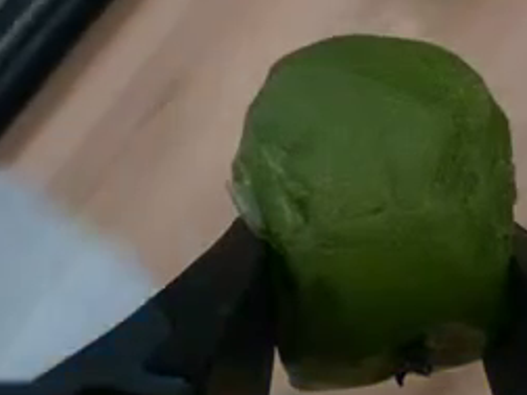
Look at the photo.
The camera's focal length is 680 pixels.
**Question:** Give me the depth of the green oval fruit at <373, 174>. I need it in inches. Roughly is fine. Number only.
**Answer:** 3

